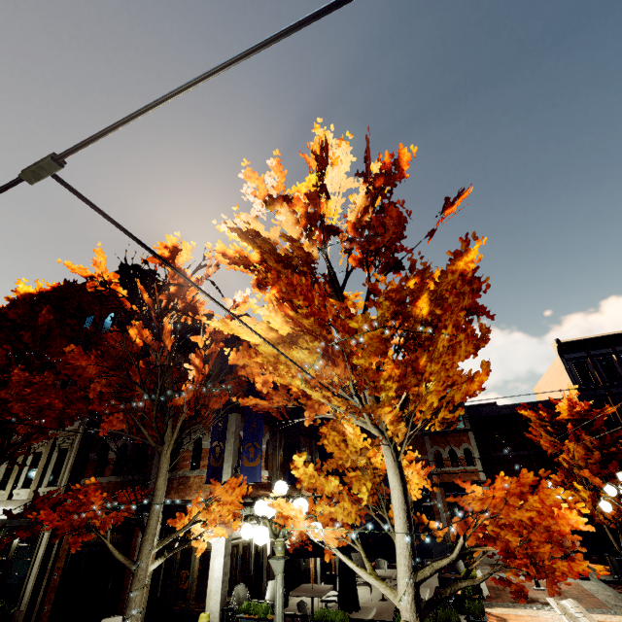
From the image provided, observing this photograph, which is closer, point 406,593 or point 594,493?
point 406,593

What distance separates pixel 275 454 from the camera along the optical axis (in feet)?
41.3

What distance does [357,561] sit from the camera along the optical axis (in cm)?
1591

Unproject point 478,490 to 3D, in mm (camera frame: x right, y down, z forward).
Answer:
(2091, 2236, 3879)

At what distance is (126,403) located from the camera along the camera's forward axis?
7.31 meters

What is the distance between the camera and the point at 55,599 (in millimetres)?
10281

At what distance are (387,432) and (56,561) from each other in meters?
13.7

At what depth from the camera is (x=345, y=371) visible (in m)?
4.37

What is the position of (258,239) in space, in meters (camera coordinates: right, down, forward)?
(-0.92, -1.24, 5.42)

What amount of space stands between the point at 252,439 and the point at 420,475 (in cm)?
585

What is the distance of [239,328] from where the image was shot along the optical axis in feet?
16.0

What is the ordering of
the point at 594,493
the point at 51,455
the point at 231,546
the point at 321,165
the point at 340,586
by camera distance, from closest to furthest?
the point at 321,165 → the point at 340,586 → the point at 231,546 → the point at 51,455 → the point at 594,493

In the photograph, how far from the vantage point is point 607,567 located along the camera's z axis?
50.2 feet

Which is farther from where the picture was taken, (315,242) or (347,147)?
(347,147)

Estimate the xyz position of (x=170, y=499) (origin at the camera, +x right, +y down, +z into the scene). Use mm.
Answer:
(-4650, 6226, 10297)

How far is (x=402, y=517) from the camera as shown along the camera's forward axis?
460cm

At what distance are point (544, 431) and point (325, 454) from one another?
463 inches

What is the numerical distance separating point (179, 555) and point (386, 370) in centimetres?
988

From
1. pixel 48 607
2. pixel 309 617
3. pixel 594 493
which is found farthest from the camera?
pixel 594 493

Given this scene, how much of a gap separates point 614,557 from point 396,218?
19.0 m

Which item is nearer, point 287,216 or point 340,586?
point 287,216

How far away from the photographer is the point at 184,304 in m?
9.00

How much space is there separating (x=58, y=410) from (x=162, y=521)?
5.88 meters
